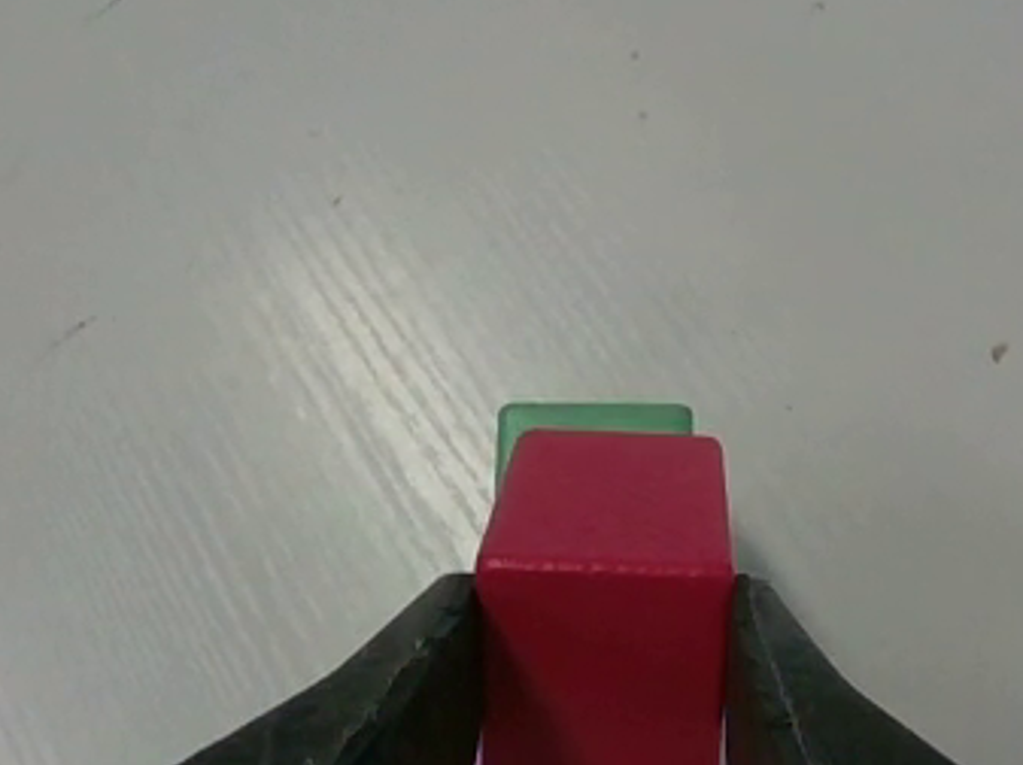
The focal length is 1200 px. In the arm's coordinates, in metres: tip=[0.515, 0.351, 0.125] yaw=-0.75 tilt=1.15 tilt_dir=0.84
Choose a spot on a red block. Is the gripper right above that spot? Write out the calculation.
Red block: pixel (605, 569)
Where the gripper would land: (602, 605)
Offset right in the image ≈ 0.002 m
Offset up in the image ≈ 0.003 m
Image right, in the arm's axes = (cos(yaw), sin(yaw)) = (cos(-0.75), sin(-0.75)) = (0.732, -0.682)
Image up, in the arm's axes = (-sin(yaw), cos(yaw)) = (0.682, 0.732)
Move = offset right · image right + offset up · image up = 0.002 · (0.732, -0.682) + 0.003 · (0.682, 0.732) = (0.004, 0.001) m
New position = tip + move = (0.515, 0.351) + (0.004, 0.001) = (0.519, 0.352) m
Distance to move = √(0.004² + 0.001²) = 0.004 m
Lined up (within 0.02 m)? 0.004 < 0.02, so yes
